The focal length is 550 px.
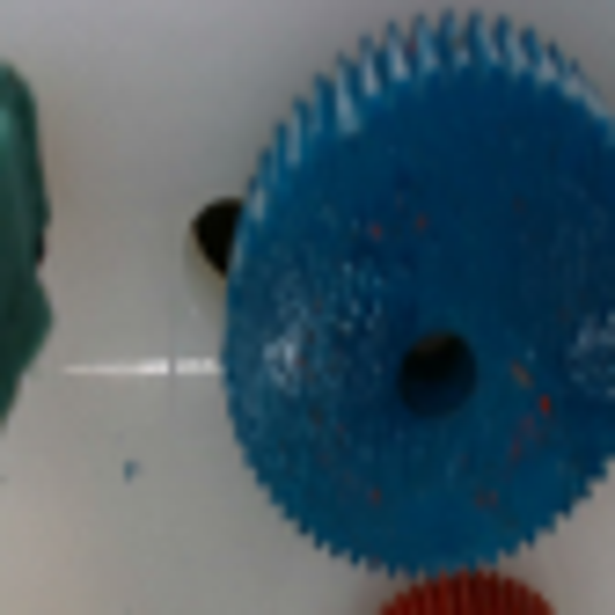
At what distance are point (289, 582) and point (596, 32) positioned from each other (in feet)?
1.296

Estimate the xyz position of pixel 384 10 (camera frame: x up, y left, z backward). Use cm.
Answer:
(14.8, -3.7, -24.9)

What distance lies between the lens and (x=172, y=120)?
275 mm

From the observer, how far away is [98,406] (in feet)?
1.106

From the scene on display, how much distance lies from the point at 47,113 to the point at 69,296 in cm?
10.9

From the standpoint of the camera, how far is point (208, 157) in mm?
280

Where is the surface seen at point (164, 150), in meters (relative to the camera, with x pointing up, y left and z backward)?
(0.085, 0.078, -0.281)

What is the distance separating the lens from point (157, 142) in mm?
280

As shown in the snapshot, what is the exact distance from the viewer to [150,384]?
0.327m

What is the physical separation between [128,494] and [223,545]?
7.5 cm

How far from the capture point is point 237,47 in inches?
10.20

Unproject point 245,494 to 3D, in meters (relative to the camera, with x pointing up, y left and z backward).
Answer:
(-0.120, 0.042, -0.343)

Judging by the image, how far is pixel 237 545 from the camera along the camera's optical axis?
358mm

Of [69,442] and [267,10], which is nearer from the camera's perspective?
[267,10]

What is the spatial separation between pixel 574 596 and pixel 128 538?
13.26 inches

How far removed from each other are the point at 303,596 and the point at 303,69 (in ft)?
1.120

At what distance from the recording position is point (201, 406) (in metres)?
0.326

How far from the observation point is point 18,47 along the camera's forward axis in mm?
271

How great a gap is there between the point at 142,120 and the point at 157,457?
20.9 cm

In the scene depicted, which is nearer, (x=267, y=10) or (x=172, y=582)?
(x=267, y=10)
